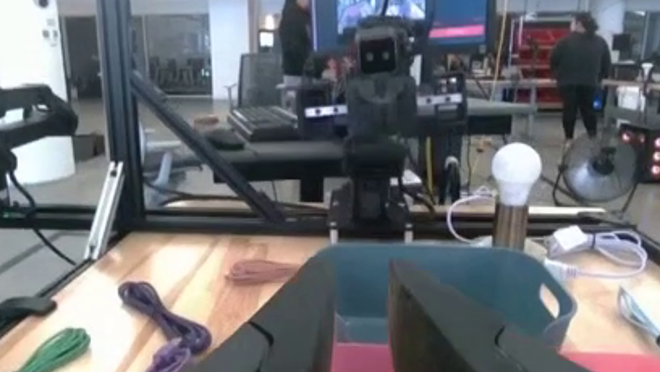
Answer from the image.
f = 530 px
(1) What depth would a depth sensor at the camera report for the spot at (5, 29)? [cm]
Solution: It's 348.2 centimeters away.
(2) The spot at (471, 329) is how far from the camera? [cm]
Solution: Depth: 7.3 centimeters.
(3) Tell me whether the spot at (570, 199) is closer to the camera than the spot at (562, 309). Reply YES or NO.
Solution: NO
(4) Could you estimate how far the spot at (199, 207) is from the camera? [cm]
Solution: Depth: 82.2 centimeters.
(5) What is the distance between the camera and the spot at (225, 60)? [cm]
Solution: Depth: 457.4 centimeters.
(6) Is the spot at (549, 209) out past 100 centimeters from the camera? Reply YES or NO.
Solution: NO
